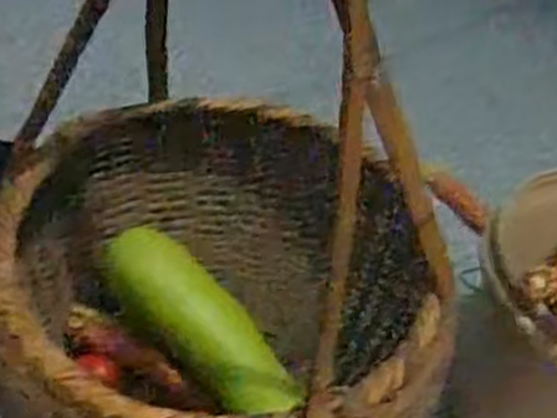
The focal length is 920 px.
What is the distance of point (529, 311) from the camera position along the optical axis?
787 mm

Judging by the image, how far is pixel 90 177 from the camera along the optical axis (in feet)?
2.923

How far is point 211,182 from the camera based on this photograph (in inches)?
35.80

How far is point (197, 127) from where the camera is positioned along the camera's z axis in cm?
87.0

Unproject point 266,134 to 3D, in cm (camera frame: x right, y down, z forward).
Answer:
(-1.1, -7.0, 87.4)

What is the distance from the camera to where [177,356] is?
0.849m

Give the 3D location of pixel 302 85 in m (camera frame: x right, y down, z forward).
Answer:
(0.022, -0.111, 0.838)

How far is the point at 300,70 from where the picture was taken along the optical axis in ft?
2.716

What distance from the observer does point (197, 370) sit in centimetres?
84.6

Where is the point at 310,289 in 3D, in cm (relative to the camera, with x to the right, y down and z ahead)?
(3.4, 8.6, 98.2)

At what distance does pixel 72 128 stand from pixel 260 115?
17.3 centimetres

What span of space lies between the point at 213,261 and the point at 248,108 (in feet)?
0.621

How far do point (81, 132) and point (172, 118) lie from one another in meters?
0.085

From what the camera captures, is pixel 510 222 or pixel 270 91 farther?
pixel 510 222

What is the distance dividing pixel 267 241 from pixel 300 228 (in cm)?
3.8

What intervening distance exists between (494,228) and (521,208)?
3.3 centimetres

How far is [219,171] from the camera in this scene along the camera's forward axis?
0.901 m

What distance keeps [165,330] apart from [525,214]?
379 mm

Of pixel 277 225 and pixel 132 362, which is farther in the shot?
pixel 277 225

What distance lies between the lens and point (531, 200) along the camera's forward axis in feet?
3.052
